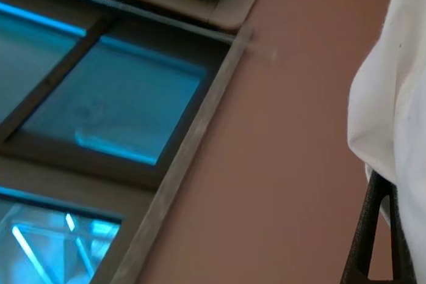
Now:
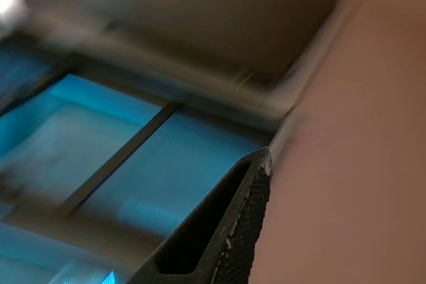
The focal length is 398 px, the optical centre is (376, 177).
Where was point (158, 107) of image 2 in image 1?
[85, 25]
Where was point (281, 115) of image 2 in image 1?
[230, 31]
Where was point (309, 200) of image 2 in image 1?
[268, 124]
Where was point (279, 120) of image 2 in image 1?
[229, 37]
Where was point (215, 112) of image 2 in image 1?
[154, 31]
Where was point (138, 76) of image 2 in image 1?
out of view
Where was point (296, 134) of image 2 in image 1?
[248, 53]
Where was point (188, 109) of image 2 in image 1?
[124, 28]
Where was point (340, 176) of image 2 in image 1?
[300, 98]
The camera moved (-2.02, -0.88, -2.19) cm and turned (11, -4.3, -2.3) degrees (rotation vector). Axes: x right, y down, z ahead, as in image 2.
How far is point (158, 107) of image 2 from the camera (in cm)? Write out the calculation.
Match in image 1: (85, 25)
Lens distortion: too large to triangulate
Depth ~ 122.5 cm
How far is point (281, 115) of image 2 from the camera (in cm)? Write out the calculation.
Match in image 1: (230, 31)
Lens distortion: small
Without the rotation = (230, 31) rotated by (-11, 4.3, 2.3) degrees = (273, 111)
Shift in x = 273 - 281 = -8 px, too small to triangulate
Depth ~ 133.5 cm
